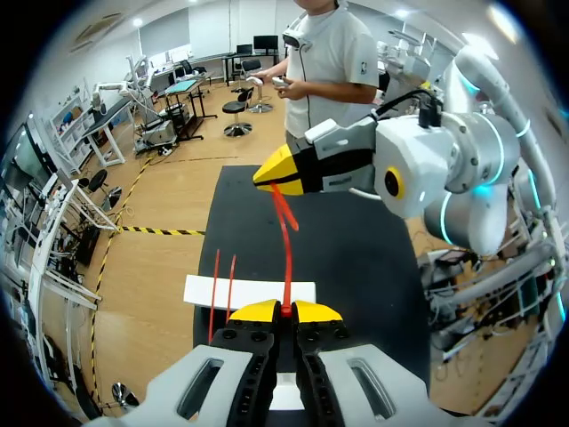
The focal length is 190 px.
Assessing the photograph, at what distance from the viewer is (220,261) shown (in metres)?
0.497

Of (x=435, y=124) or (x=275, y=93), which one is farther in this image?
(x=275, y=93)

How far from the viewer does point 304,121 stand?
2.399 feet

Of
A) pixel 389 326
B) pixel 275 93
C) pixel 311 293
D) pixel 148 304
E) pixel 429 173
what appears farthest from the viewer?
pixel 275 93

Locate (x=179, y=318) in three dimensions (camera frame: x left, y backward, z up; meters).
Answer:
(0.756, -1.011, -0.677)

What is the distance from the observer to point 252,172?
2.259 feet

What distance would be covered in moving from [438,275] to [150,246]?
87.67 inches

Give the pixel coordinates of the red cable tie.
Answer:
(286,245)

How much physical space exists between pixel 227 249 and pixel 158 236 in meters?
1.238

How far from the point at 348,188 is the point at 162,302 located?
57.11 inches

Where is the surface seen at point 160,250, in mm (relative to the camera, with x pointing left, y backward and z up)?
(1043, -1263, -248)

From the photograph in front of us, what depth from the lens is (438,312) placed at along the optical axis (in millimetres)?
877

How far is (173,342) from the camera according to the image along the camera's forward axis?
90.5 cm

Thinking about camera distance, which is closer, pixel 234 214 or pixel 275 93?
pixel 234 214

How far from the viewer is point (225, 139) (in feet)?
6.763

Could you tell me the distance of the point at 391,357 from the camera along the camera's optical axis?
1.184 ft

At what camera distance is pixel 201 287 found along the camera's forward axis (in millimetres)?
350

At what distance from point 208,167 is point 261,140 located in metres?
0.712
